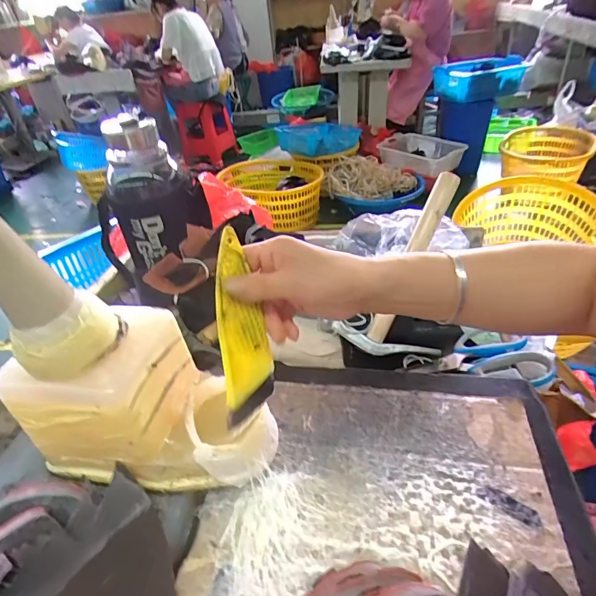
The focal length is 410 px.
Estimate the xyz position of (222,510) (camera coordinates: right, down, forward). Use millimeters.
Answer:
(-61, 174, 335)

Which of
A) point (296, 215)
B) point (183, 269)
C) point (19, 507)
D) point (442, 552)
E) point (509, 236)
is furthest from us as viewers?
point (296, 215)

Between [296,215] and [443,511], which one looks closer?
[443,511]

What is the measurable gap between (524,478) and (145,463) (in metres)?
0.310

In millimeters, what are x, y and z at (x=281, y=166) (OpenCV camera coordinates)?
(-115, -904, 2822)

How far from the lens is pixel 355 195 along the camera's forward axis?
2398 mm

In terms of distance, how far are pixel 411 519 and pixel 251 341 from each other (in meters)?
0.185

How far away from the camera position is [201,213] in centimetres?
56.5

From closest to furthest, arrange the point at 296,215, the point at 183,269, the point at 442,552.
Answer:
1. the point at 442,552
2. the point at 183,269
3. the point at 296,215

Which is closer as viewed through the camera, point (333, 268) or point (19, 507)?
point (333, 268)

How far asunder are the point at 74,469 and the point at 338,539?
239 mm

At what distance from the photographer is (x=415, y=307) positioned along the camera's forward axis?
33.2 centimetres

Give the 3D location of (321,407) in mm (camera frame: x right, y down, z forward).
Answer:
(23, 110, 411)

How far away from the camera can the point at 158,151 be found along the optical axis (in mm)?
548

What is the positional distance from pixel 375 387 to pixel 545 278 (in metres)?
0.189

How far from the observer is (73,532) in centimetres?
31.7

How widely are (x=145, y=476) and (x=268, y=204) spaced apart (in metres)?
2.060

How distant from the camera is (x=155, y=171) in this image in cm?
54.9

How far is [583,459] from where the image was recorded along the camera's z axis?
0.684m

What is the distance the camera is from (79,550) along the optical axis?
0.306m

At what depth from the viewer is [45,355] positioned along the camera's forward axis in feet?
0.960

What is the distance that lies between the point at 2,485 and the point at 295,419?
27.6 cm
